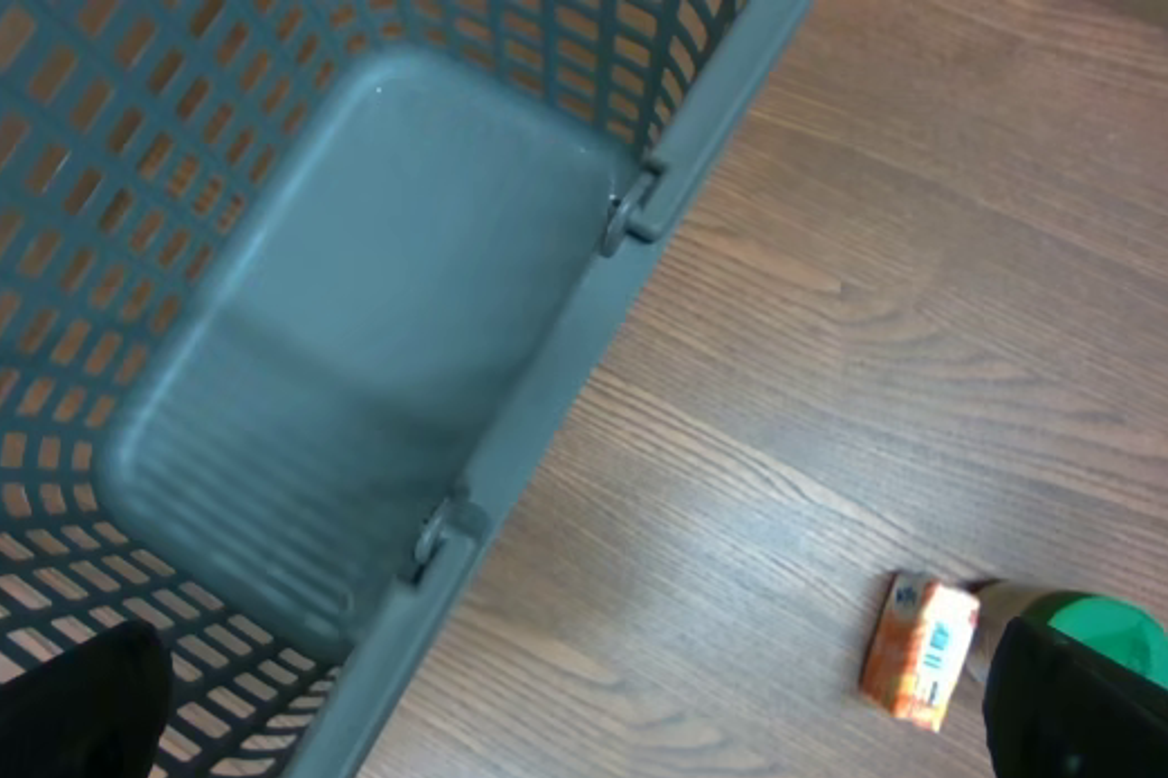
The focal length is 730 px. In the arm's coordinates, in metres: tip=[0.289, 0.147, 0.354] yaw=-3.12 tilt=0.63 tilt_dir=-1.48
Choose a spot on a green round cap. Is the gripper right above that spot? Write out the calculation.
Green round cap: at (1099, 619)
Going straight down, the gripper lands at: (583, 561)
Gap right in the picture ≈ 0.252 m
Gap up in the picture ≈ -0.022 m
Picture right, in the arm's axes = (cos(yaw), sin(yaw)) = (cos(-3.12), sin(-3.12)) = (-1.000, -0.022)
Picture up, in the arm's axes = (-sin(yaw), cos(yaw)) = (0.022, -1.000)
Move = gap right * picture right + gap up * picture up = 0.252 * (-1.000, -0.022) + (-0.022) * (0.022, -1.000) = (-0.252, 0.016) m
New position = tip + move = (0.289, 0.147) + (-0.252, 0.016) = (0.037, 0.163) m
Distance to move = sqrt((-0.252)^2 + 0.016^2) = 0.253 m
Lined up (within 0.02 m)? 0.253 >= 0.02, so no
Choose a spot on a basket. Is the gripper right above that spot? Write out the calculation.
Basket: at (252, 236)
Going straight down, the gripper lands at: (583, 561)
Gap right in the picture ≈ -0.216 m
Gap up in the picture ≈ 0.203 m
Picture right, in the arm's axes = (cos(yaw), sin(yaw)) = (cos(-3.12), sin(-3.12)) = (-1.000, -0.022)
Picture up, in the arm's axes = (-sin(yaw), cos(yaw)) = (0.022, -1.000)
Move = gap right * picture right + gap up * picture up = -0.216 * (-1.000, -0.022) + 0.203 * (0.022, -1.000) = (0.220, -0.198) m
New position = tip + move = (0.289, 0.147) + (0.220, -0.198) = (0.509, -0.051) m
Distance to move = sqrt(0.220^2 + (-0.198)^2) = 0.296 m
Lined up (within 0.02 m)? 0.296 >= 0.02, so no
